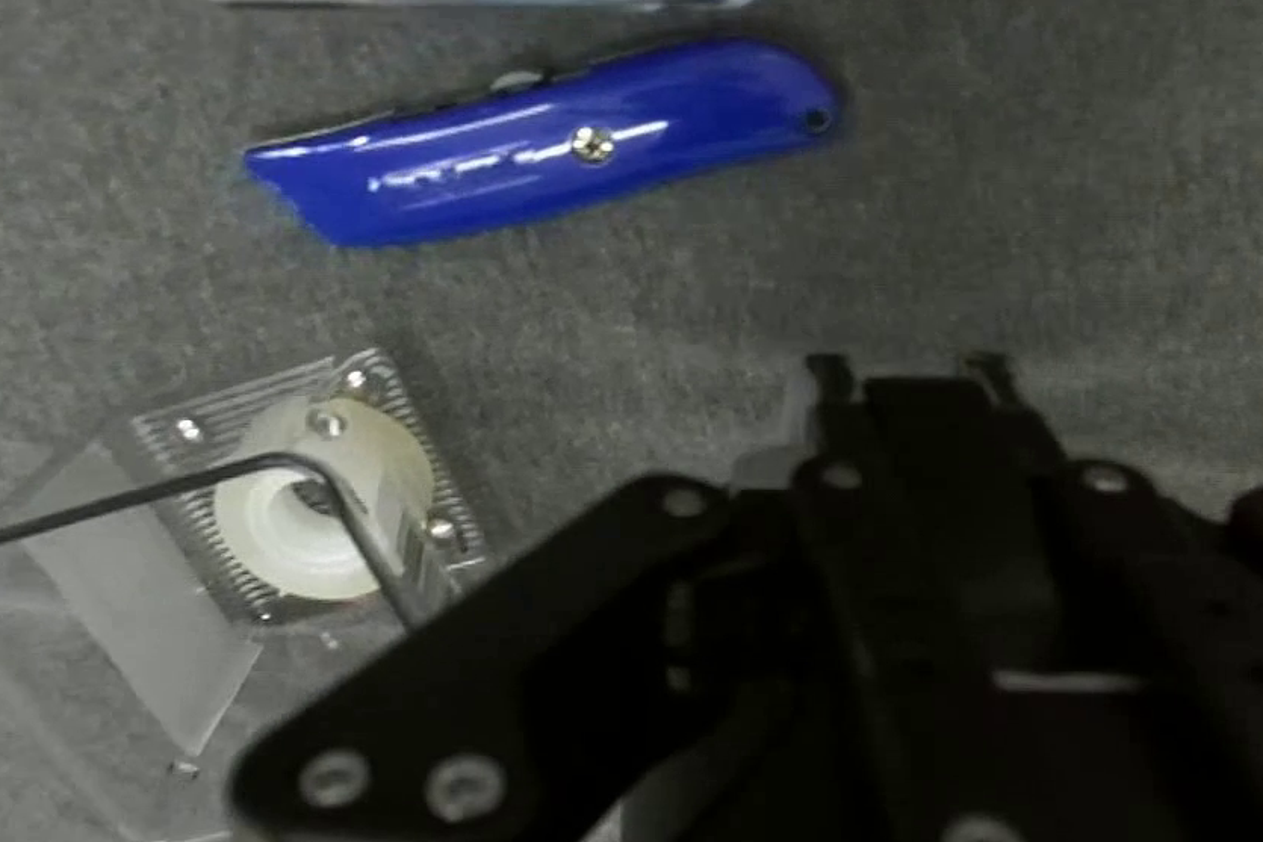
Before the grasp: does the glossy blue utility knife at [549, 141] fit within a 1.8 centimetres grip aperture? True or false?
False.
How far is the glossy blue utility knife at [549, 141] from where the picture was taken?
Approx. 25.9 centimetres.
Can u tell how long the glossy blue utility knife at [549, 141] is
Approx. 13.3 centimetres.
